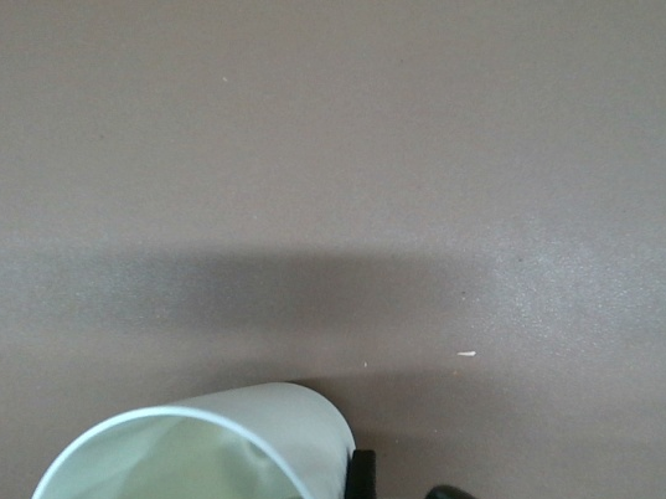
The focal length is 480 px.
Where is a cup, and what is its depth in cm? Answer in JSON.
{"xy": [231, 453], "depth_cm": 18.4}
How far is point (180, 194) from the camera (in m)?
0.19
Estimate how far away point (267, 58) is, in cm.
18.5
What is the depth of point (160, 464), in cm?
15.3
